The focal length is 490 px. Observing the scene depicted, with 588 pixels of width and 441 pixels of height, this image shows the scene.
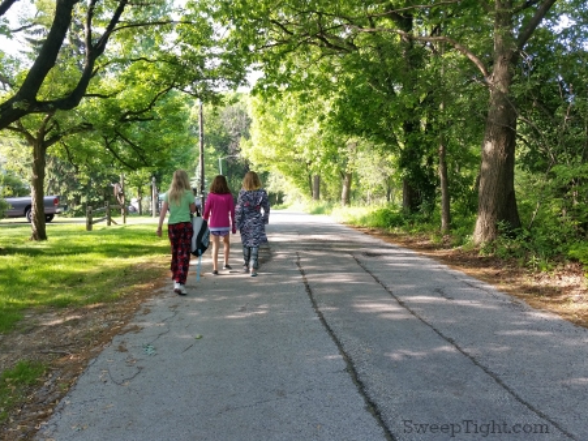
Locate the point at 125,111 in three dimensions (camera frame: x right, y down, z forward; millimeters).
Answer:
(-5032, -3254, 14339)

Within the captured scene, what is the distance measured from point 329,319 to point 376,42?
403 inches

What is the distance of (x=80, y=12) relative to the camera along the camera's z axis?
498 inches

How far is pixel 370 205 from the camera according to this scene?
91.2ft

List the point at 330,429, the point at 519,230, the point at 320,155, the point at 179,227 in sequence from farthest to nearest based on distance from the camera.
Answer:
the point at 320,155 → the point at 519,230 → the point at 179,227 → the point at 330,429

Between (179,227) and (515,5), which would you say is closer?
(179,227)

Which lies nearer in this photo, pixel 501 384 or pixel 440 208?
pixel 501 384

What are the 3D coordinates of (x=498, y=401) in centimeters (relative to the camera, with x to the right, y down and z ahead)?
(144, 127, 356)

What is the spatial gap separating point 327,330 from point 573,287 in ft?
14.7

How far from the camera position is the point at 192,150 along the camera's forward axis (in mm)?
56863

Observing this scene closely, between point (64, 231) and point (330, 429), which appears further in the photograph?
point (64, 231)

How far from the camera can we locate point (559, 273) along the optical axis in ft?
27.1

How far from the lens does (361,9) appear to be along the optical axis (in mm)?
13660

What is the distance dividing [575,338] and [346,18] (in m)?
9.88

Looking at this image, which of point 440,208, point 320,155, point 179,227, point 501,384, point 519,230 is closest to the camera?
point 501,384

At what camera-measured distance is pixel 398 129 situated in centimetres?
1767

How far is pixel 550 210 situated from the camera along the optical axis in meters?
9.53

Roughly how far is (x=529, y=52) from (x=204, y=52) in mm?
7976

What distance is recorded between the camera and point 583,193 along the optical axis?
30.2 feet

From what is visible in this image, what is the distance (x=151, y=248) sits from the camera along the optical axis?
13185 millimetres

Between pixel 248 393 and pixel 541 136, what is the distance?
889 cm

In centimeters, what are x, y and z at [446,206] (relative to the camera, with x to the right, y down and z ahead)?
(452, -41, 1493)

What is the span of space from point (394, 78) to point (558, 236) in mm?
7524
